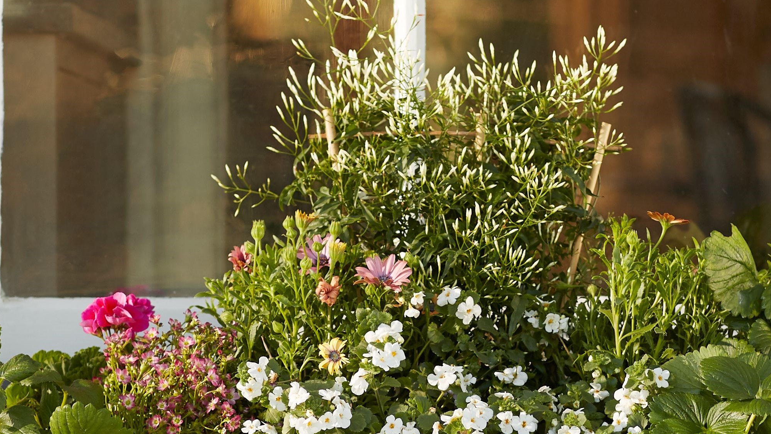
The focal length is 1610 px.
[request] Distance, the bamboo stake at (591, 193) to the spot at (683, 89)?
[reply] 0.20 m
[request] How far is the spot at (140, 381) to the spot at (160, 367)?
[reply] 0.02 m
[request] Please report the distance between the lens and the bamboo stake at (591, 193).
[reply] 1.36 m
